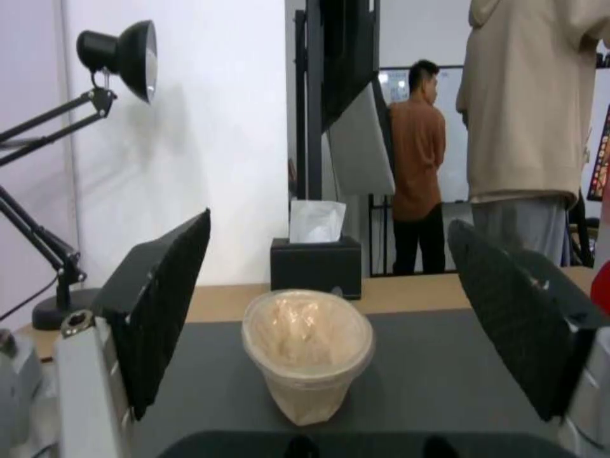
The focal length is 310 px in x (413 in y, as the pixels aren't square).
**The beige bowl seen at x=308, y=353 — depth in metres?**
0.412 m

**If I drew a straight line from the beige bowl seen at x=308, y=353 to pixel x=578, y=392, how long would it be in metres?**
0.347 m

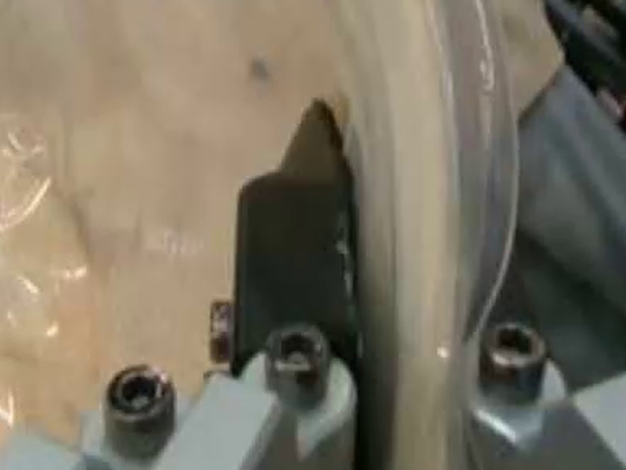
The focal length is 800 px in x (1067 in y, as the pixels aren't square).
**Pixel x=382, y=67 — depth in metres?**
0.125 m

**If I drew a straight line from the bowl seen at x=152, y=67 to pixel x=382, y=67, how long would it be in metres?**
0.075 m

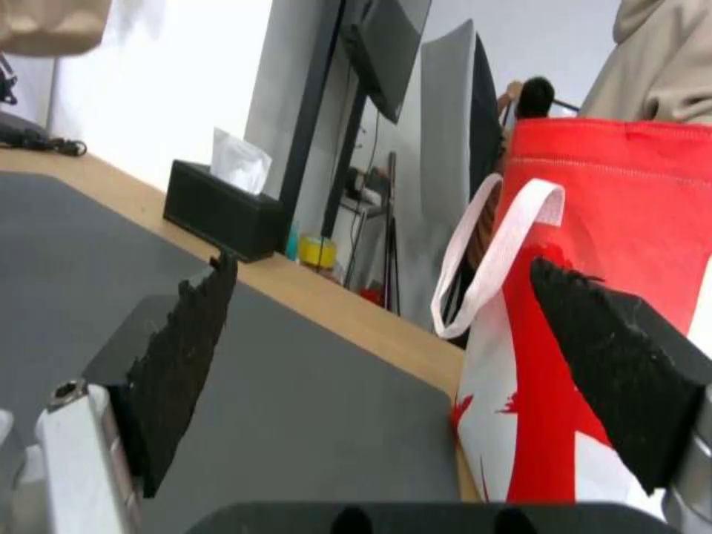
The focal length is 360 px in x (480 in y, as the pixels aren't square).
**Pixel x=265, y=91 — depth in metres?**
0.895 m

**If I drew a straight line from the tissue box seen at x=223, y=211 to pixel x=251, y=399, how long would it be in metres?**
0.403 m

